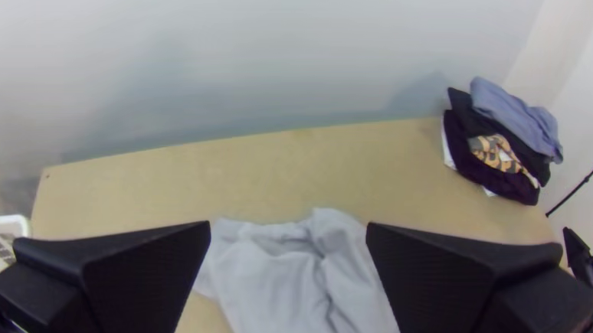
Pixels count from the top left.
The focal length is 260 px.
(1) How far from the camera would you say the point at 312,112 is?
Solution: 68 cm
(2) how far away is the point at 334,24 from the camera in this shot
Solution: 50 cm
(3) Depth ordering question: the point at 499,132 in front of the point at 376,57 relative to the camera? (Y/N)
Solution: Y
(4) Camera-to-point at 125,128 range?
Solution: 54 cm
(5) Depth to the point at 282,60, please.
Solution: 54 cm
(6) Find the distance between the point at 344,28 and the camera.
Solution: 51 cm
